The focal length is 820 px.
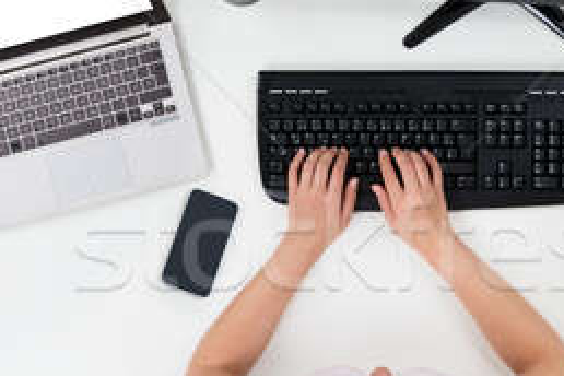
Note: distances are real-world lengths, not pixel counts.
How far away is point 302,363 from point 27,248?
41cm

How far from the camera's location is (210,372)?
3.55ft

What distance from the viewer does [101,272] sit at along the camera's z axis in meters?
1.15

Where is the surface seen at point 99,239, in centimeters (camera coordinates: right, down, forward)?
(-24, 7, 115)

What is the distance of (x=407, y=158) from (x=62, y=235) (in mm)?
479

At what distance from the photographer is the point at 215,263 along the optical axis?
112cm

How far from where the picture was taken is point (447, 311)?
108 centimetres

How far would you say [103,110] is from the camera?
1150 mm

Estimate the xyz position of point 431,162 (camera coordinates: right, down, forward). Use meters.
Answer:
(0.20, -0.03, 1.08)

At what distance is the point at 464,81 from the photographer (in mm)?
1097

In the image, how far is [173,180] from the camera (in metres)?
1.14

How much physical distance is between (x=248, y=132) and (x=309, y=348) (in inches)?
12.0

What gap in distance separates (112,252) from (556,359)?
607 mm

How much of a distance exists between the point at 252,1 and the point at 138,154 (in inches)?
10.2

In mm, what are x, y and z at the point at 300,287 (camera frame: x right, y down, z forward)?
(26, 135, 1111)

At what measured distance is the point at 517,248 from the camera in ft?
3.54

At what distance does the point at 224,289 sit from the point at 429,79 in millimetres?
395

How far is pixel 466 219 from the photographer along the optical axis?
1095mm
